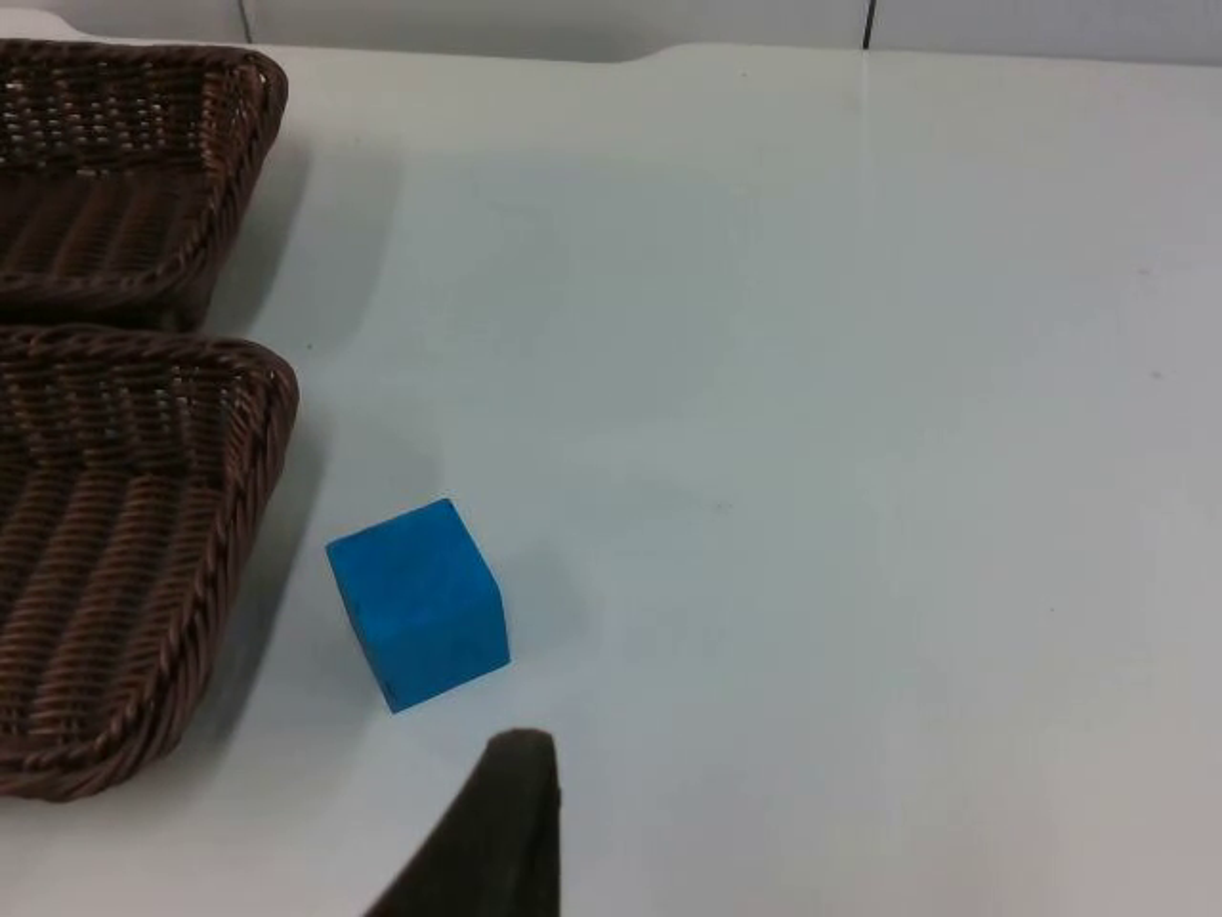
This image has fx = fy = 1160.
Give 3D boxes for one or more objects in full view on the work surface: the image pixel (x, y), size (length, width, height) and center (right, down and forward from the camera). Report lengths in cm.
- blue cube: [422, 602]; [5.0, 5.0, 5.0]; [-7.1, 5.8, 43.2] cm

